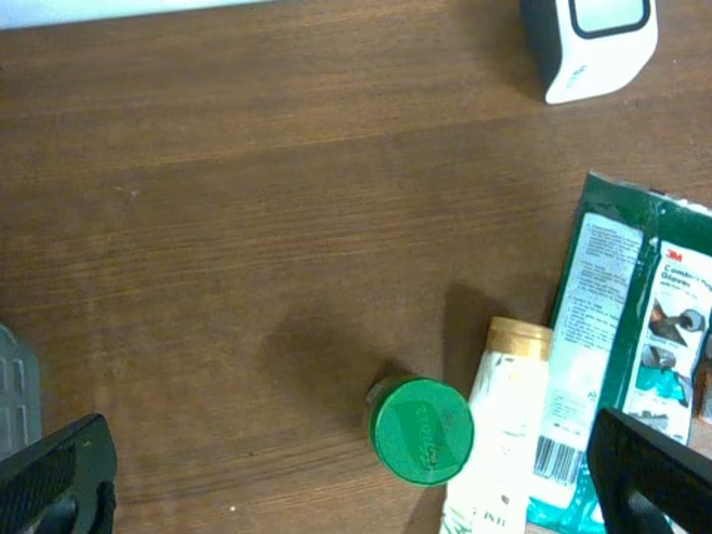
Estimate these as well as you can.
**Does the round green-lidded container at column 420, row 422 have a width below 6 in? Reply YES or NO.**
YES

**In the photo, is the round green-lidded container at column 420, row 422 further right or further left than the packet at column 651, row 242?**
left

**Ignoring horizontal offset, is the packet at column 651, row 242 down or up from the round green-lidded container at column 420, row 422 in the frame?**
up

